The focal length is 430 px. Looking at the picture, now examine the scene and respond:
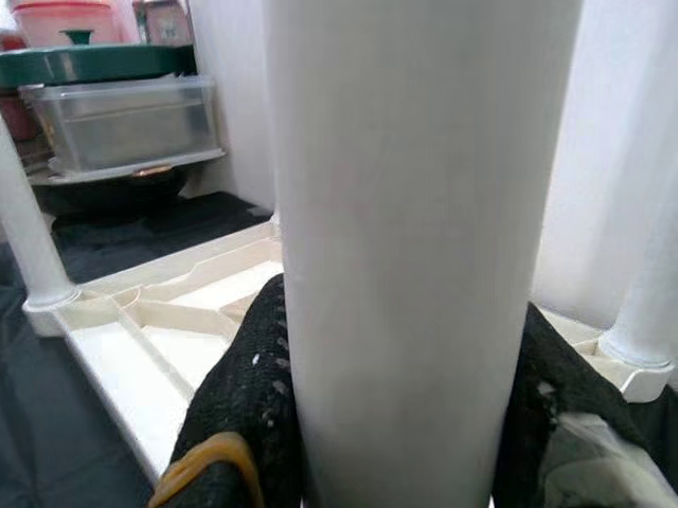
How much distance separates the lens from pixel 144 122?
1.877ft

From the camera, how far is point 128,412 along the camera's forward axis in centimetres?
25.7

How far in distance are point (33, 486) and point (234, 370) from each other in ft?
0.902

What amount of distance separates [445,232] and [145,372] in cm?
29.9

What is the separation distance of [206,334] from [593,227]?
1.017ft

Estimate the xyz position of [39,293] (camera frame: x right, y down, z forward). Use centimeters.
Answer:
(-25.4, 3.9, 35.4)

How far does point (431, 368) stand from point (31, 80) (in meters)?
0.699

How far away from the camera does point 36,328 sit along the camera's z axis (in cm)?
35.6

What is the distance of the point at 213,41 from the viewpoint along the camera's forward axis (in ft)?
2.009

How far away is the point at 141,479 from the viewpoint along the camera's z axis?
0.801ft

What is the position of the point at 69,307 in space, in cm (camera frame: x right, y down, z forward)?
(-22.7, 5.0, 35.0)

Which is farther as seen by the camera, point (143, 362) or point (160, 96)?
point (160, 96)

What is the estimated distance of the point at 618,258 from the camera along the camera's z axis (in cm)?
31.8

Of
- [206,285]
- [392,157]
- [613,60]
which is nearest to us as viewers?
[392,157]

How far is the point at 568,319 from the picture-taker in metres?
0.351

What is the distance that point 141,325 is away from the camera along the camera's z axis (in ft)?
1.128

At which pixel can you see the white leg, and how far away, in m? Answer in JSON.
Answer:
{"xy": [412, 243], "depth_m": 0.052}

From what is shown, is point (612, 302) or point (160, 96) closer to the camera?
point (612, 302)
